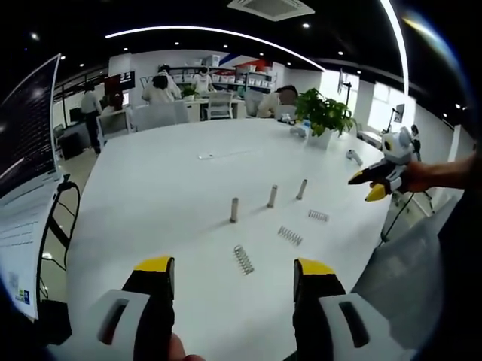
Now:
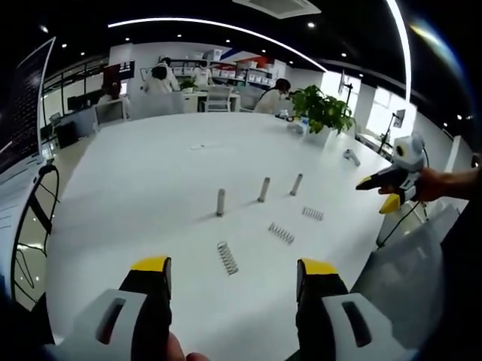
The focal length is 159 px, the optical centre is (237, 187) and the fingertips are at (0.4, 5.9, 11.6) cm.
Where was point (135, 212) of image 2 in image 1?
[150, 223]
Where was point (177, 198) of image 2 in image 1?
[191, 208]
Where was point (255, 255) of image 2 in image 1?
[268, 256]
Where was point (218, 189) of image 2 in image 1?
[231, 198]
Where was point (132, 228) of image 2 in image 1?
[149, 238]
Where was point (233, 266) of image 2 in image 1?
[249, 266]
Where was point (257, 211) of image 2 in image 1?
[267, 216]
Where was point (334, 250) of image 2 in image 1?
[338, 248]
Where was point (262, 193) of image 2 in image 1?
[271, 199]
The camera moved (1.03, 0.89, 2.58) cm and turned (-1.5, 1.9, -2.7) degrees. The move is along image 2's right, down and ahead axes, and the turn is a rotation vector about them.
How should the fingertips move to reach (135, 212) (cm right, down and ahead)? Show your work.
Match in image 1: (150, 223)
Lens distortion: too large to triangulate
Depth by eye ≈ 26.9 cm
Right of the camera ≈ -20.1 cm
Down from the camera ≈ 5.0 cm
From the fingertips = (right, down, depth) - fingertips = (-20.1, 5.0, 26.9) - (0.4, 5.9, 11.6) = (-20.5, -0.9, 15.3) cm
Between the fingers? no
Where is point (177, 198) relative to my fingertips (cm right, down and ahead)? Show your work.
Match in image 1: (191, 208)
Lens distortion: small
With the camera's turn undone = (191, 208) rotated by (1.5, -1.9, 2.7) degrees = (185, 202)
Shift in x = 185 - 177 = 8 px, too small to triangulate
Depth by eye ≈ 32.1 cm
Right of the camera ≈ -12.7 cm
Down from the camera ≈ 2.5 cm
From the fingertips = (right, down, depth) - fingertips = (-12.7, 2.5, 32.1) - (0.4, 5.9, 11.6) = (-13.1, -3.4, 20.5) cm
Between the fingers? no
